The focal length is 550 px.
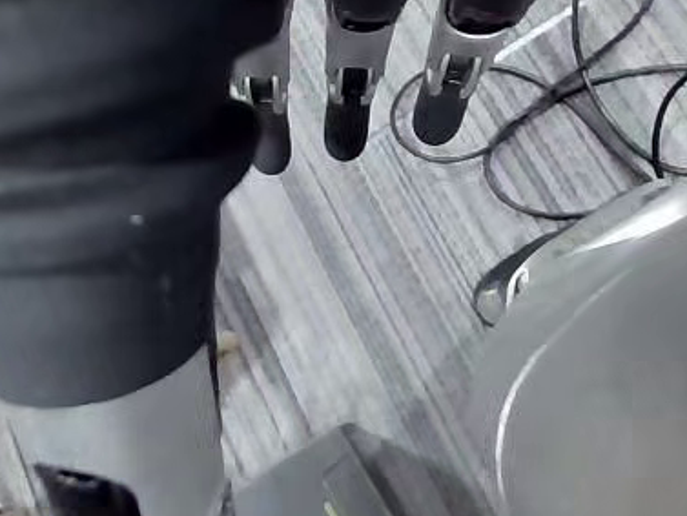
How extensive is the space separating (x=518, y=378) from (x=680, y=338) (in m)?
0.044

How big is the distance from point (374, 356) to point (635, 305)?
473 millimetres

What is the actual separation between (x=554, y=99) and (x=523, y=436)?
1.573ft

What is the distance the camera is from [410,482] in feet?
1.923

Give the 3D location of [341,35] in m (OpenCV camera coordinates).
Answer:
(-0.001, -0.060, 0.147)

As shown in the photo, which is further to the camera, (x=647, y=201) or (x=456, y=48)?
(x=647, y=201)

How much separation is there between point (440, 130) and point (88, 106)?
15.3 centimetres

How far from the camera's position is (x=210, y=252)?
62 millimetres

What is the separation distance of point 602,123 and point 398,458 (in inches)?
15.61

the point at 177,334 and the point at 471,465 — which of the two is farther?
the point at 471,465

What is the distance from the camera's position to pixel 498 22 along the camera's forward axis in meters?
0.126

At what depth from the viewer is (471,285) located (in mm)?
576

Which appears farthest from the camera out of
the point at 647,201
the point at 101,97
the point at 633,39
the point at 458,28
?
the point at 633,39

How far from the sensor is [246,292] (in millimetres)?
653

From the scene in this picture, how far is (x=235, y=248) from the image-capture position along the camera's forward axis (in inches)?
25.99

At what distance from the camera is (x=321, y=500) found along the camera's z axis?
48.0 centimetres

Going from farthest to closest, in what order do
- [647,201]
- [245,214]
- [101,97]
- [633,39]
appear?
[245,214] > [633,39] > [647,201] > [101,97]

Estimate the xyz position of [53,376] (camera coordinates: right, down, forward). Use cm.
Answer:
(-3.1, 1.2, 5.8)

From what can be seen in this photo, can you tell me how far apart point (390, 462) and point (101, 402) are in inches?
22.57

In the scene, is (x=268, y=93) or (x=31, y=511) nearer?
(x=268, y=93)

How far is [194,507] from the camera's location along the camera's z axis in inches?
3.02

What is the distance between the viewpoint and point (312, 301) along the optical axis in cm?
62.8

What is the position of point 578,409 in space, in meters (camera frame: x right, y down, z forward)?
(0.061, 0.039, 0.148)
